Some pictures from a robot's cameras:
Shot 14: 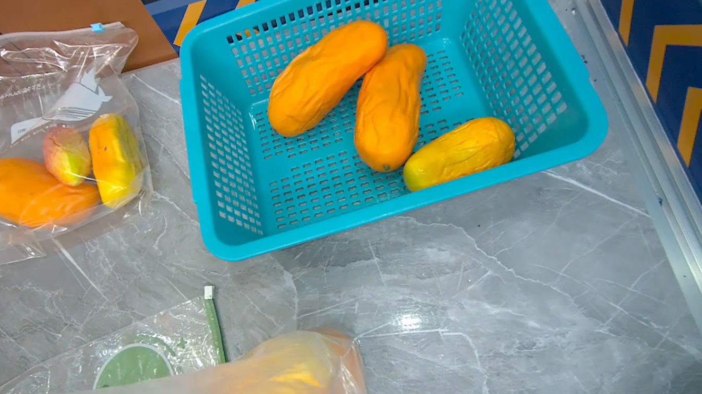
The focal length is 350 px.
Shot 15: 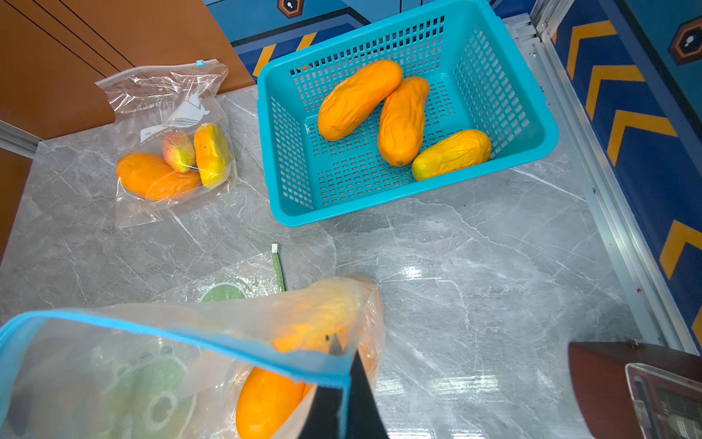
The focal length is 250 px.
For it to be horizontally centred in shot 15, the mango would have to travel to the right.
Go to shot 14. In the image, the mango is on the left.
